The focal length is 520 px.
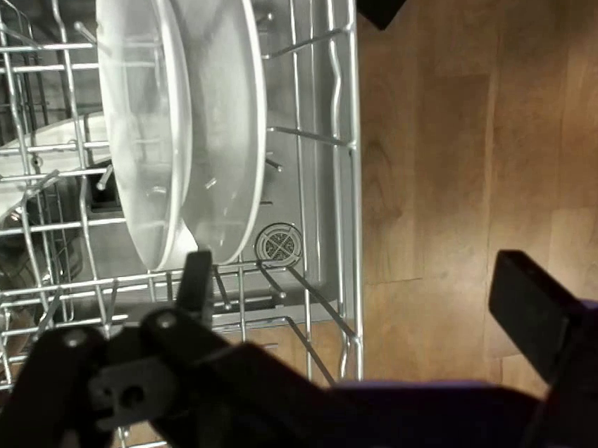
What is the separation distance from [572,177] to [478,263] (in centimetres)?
27.8

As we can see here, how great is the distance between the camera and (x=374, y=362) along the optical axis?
3.890 feet

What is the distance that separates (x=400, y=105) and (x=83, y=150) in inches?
30.96

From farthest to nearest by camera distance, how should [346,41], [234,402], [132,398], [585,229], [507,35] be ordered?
[585,229] → [507,35] → [346,41] → [132,398] → [234,402]

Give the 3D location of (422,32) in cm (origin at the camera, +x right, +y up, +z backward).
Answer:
(24.0, 37.8, -103.3)

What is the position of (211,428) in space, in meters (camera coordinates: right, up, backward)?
(-0.016, -0.038, -0.096)

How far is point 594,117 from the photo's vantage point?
1.164 meters

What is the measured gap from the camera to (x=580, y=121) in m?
1.158

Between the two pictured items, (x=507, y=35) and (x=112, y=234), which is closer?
(x=112, y=234)

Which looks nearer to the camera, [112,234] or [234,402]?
[234,402]

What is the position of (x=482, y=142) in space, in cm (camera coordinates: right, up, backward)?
(38.1, 17.2, -111.6)

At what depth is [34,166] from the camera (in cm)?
39.4

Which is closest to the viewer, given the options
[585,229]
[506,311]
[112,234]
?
[506,311]

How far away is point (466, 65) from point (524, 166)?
257 millimetres

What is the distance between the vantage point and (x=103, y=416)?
0.358 feet

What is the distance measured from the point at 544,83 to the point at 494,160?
0.186 meters

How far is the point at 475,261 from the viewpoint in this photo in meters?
1.179

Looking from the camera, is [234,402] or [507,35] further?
[507,35]

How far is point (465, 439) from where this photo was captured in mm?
86

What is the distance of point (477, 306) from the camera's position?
120.9cm

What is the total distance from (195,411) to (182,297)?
0.036 meters

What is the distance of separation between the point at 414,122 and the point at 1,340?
34.61 inches

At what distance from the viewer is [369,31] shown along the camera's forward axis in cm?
101.0
